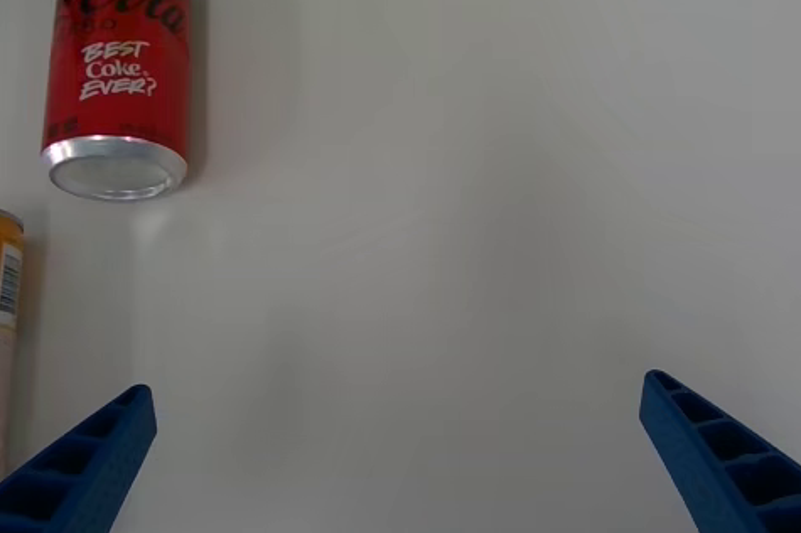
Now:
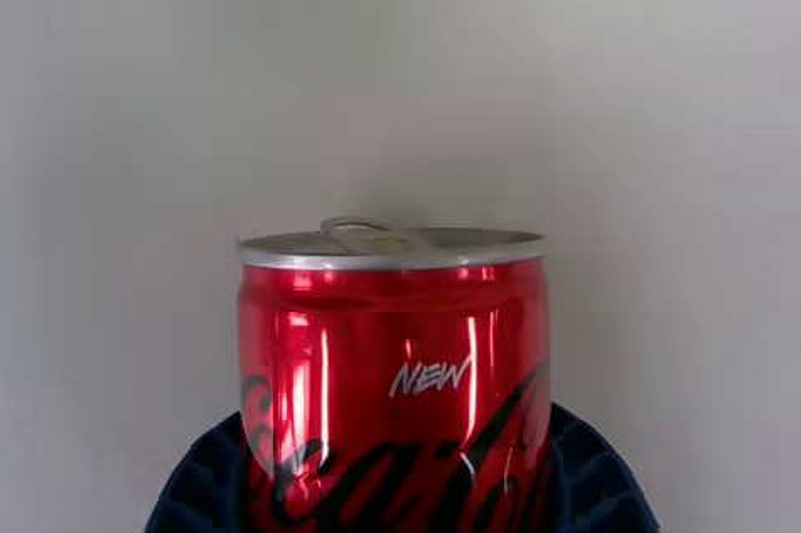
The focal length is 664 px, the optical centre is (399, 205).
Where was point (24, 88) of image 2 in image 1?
out of view
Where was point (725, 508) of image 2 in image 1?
[340, 80]
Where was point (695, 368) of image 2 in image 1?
[324, 19]
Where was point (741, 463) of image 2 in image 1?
[347, 58]
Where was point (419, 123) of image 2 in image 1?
out of view
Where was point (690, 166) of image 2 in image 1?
out of view
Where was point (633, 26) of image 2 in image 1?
out of view
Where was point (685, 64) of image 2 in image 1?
out of view
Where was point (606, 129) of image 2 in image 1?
out of view
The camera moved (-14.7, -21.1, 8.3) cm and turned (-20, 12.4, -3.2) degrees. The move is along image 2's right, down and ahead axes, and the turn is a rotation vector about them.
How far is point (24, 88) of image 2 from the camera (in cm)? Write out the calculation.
Match in image 1: out of view, so can't triangulate
Depth ≈ 14.2 cm
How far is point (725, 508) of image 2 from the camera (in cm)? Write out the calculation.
Match in image 1: (340, 80)
Lens distortion: small
With the camera's turn undone = (340, 80) rotated by (20, -12.4, 3.2) degrees = (184, -211)
Disparity in y = -211 − 508 = -719 px
Pixels from centre = -211 − 205 = -416 px
Depth = (focal length × move down − pixels from centre × move ahead) / disparity = (664 × (-21.1) − (-416) × 8.3) / (-719) = (-14010.4 − (-3452.8)) / (-719) = -10557.6 / (-719) = 14.7 cm
